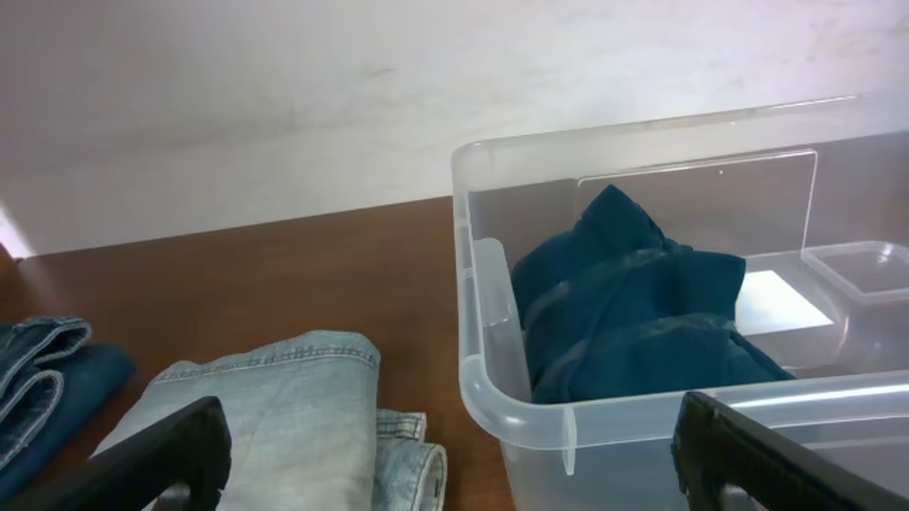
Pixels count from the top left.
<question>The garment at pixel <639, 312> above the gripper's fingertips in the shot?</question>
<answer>Yes.</answer>
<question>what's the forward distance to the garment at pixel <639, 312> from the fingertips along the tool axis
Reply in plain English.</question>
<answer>Something like 0.154 m.</answer>
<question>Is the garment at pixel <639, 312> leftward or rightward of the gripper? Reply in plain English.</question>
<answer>The answer is right.</answer>
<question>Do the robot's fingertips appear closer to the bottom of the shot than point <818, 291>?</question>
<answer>Yes.</answer>
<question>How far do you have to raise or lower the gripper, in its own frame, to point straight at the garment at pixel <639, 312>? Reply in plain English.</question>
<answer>Move 0.074 m down.</answer>
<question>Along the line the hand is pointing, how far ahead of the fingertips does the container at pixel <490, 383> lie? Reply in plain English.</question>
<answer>About 0.042 m.</answer>
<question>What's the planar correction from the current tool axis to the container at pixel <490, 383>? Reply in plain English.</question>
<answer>Move 0.012 m right and 0.028 m down.</answer>
